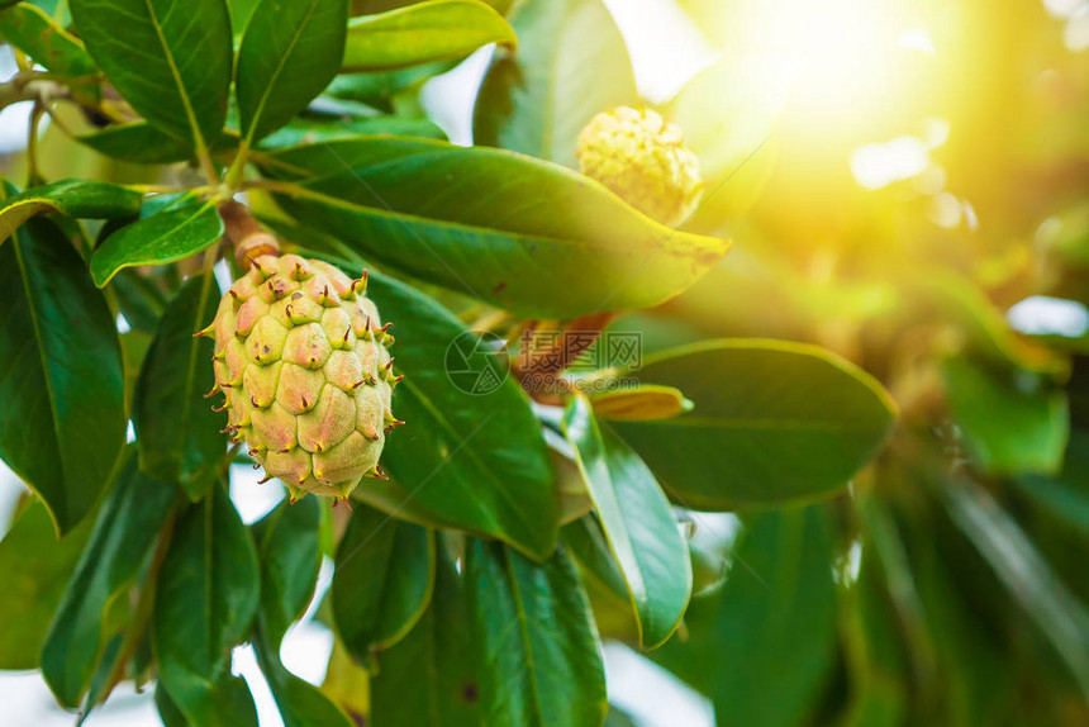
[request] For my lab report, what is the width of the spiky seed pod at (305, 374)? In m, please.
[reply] 0.055 metres wide.
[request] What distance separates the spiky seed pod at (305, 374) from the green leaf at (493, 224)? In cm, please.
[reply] I get 9.9 centimetres.
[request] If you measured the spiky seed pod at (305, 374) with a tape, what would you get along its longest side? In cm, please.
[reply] That's around 7.6 centimetres.
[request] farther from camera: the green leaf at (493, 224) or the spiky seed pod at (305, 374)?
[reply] It would be the green leaf.
